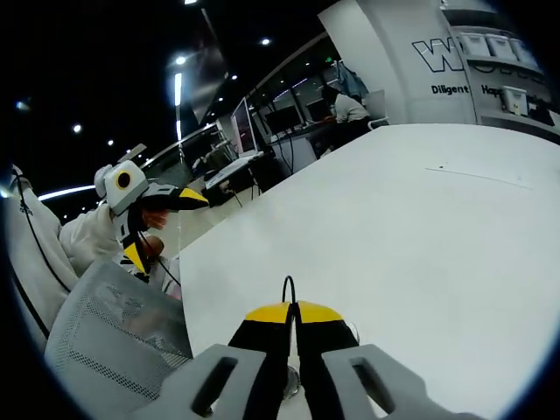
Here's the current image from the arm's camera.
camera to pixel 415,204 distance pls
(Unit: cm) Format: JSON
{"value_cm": 26.1}

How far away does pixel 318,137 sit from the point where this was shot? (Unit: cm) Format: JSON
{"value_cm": 199.9}

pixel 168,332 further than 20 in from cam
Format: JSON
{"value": false}

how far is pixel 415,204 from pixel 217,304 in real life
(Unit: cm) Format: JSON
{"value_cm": 36.4}

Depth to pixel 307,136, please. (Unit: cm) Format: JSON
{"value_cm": 198.6}

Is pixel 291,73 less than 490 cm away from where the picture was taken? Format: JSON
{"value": true}

